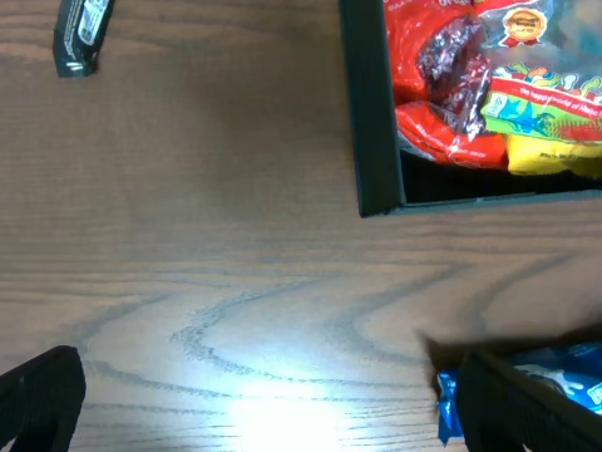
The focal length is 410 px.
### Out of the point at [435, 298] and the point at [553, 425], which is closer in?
point at [553, 425]

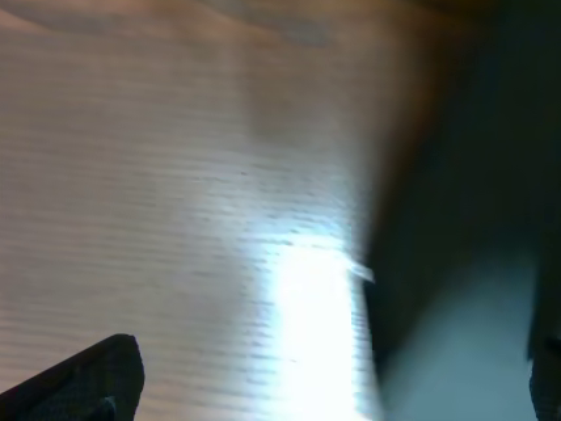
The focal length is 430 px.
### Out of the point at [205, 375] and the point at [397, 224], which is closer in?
point at [397, 224]

